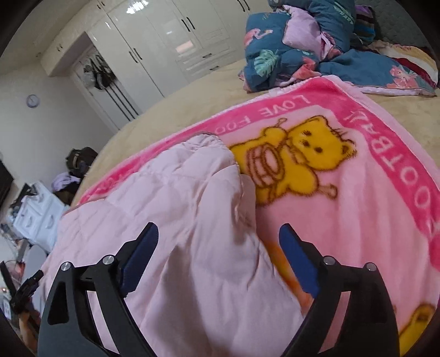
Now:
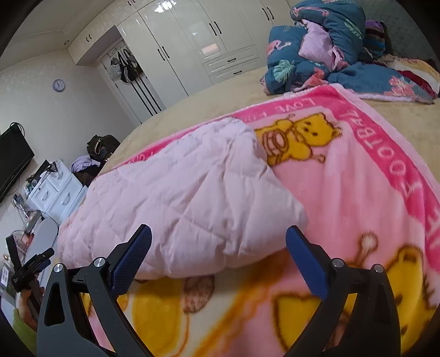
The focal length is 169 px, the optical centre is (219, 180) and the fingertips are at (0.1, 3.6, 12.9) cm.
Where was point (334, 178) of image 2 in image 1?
[352, 227]
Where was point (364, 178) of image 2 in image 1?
[389, 221]
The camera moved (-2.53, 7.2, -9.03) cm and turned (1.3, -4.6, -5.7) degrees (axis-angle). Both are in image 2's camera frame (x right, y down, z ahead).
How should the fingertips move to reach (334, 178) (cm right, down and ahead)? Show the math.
Match in image 1: (352, 227)
Lens distortion: too large to triangulate
Depth ~ 21.2 cm
Right of the camera ~ 17.4 cm
Down from the camera ~ -0.3 cm
Offset = (right, down, depth) - fingertips = (17.4, -0.3, 21.2) - (0.1, 3.6, 12.9) = (17.3, -3.9, 8.3) cm
Would closing now pinch that exact spot? no
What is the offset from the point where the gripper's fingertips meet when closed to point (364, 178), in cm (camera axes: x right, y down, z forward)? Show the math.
Match in image 1: (389, 221)
Lens distortion: too large to triangulate
Depth ~ 18.5 cm
Right of the camera ~ 22.0 cm
Down from the camera ~ -0.4 cm
Offset = (right, down, depth) - fingertips = (22.0, -0.4, 18.5) - (0.1, 3.6, 12.9) = (21.9, -4.0, 5.6) cm
Would closing now pinch that exact spot? no
